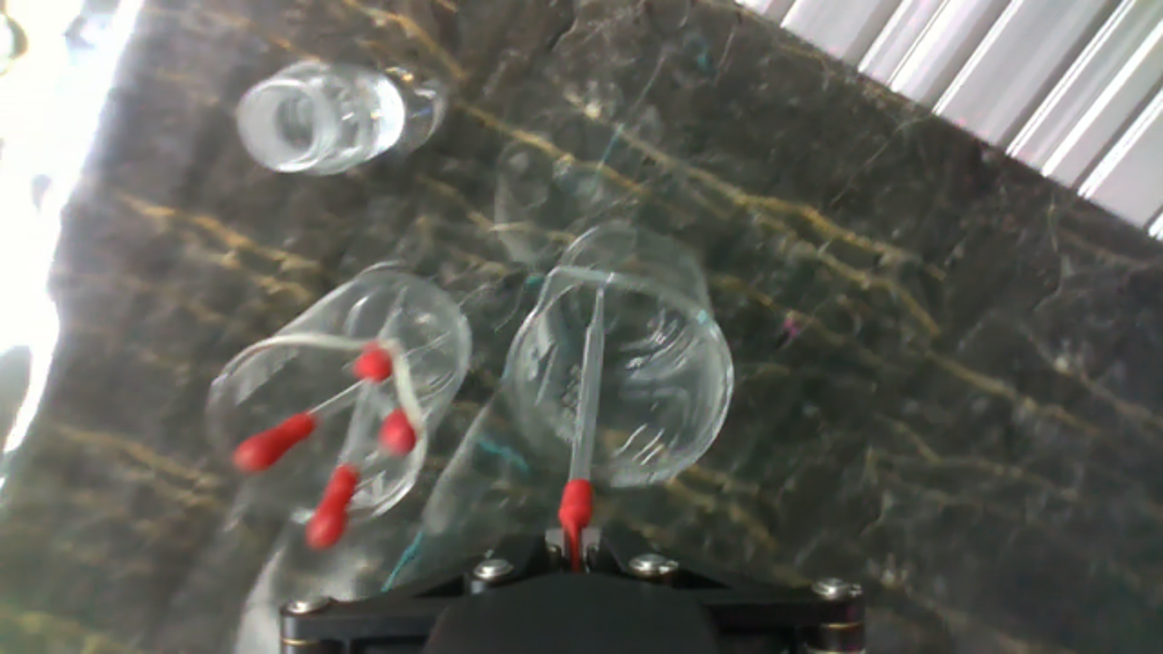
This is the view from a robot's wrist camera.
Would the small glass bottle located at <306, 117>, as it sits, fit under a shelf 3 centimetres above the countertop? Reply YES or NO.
NO.
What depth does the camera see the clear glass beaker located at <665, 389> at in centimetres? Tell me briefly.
Maybe 41.1 centimetres.
